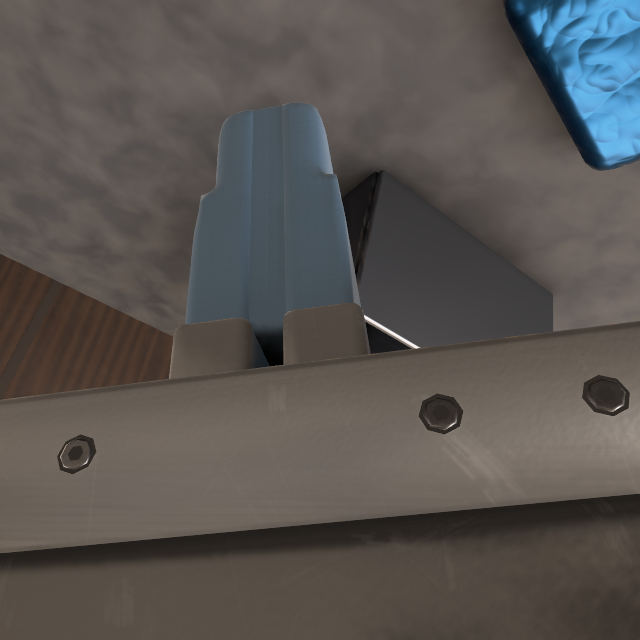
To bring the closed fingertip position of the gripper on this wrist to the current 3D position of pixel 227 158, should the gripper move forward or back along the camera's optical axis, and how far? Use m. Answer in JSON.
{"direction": "back", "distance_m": 0.023}

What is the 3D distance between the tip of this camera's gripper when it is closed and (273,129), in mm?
21

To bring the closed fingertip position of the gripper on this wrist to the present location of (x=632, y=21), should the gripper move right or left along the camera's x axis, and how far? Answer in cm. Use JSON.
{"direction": "right", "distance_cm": 14.7}

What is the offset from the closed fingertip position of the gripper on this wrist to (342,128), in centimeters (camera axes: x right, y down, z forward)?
(2.2, -9.4, 24.8)

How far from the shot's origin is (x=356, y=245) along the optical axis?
0.366 m

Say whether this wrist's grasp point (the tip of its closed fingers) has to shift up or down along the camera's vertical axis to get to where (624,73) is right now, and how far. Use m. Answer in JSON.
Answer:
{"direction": "up", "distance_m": 0.087}

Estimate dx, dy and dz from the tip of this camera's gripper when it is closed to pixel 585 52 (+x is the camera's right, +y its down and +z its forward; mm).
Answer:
(133, -95, 143)

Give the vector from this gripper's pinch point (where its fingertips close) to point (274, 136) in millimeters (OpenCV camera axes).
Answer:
(-1, -2, -21)

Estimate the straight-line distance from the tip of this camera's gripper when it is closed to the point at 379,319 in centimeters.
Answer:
22.5

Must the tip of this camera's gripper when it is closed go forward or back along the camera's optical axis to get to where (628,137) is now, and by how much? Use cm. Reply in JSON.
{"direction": "forward", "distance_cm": 17.6}

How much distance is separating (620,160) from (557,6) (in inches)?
3.97

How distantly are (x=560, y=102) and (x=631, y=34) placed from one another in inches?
1.76

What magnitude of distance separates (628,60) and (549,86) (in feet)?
0.120

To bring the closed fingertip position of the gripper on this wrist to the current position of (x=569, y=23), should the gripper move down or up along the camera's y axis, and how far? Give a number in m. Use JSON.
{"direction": "up", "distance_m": 0.104}

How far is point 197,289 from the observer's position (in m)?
0.088

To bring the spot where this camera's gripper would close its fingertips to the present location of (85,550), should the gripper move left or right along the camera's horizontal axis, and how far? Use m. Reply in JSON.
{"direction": "left", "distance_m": 0.018}

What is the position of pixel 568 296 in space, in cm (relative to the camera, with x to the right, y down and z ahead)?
(20.6, -2.0, 47.3)

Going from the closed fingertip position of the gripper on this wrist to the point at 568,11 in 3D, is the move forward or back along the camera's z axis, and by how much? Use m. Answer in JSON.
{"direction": "forward", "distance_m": 0.129}

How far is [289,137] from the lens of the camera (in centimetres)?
10.4

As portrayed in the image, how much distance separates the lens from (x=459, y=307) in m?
0.395
